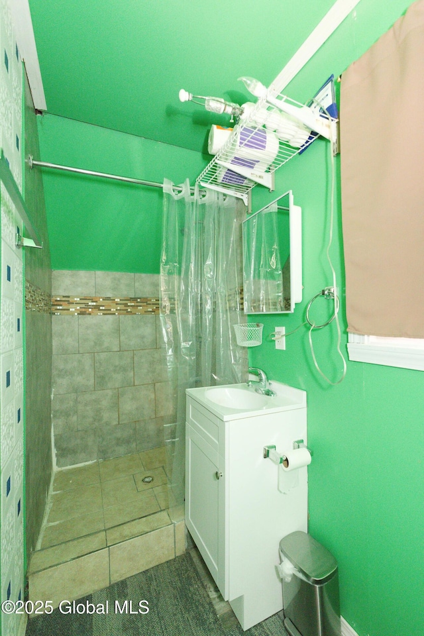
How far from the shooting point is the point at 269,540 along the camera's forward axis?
1.32 m

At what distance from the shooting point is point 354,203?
1.10 meters

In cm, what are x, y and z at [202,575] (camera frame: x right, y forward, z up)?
(-5, 156, -146)

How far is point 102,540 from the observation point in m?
1.59

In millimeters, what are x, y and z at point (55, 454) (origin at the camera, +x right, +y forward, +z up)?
(-1402, 2463, -1223)

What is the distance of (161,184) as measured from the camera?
170 centimetres

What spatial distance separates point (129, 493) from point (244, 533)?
1.19 meters

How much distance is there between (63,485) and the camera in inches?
88.0

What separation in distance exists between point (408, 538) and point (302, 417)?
580mm

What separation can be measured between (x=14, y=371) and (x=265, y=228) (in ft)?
4.83

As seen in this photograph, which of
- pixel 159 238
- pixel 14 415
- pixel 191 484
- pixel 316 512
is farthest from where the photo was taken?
pixel 159 238

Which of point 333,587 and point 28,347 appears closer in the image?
point 333,587

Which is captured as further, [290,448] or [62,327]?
[62,327]

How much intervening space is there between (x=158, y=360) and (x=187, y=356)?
123cm

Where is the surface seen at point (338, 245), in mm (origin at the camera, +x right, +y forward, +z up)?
(579, 1250, 331)

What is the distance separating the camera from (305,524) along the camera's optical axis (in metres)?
1.42

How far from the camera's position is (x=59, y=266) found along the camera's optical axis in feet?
8.20

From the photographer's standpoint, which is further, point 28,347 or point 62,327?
point 62,327

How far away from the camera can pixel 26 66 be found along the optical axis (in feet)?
4.50

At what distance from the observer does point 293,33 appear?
1243 millimetres

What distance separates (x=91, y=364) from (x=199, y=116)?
219 cm

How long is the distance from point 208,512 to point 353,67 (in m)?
2.09

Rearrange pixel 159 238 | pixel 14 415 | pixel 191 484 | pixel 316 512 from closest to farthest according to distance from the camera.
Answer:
pixel 14 415 → pixel 316 512 → pixel 191 484 → pixel 159 238
